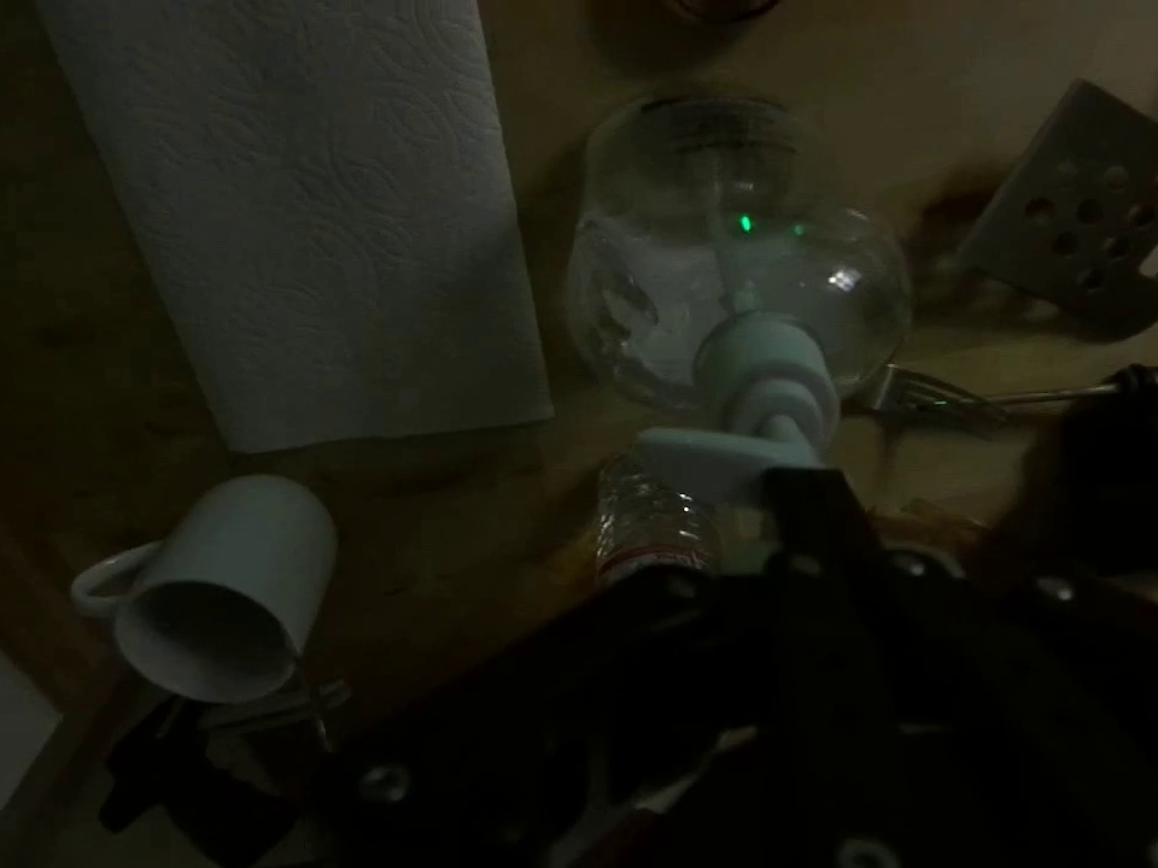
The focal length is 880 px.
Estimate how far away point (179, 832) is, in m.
0.553
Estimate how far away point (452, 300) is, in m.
0.421
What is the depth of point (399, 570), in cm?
51.8
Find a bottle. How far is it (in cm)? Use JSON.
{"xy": [658, 526], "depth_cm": 40.4}
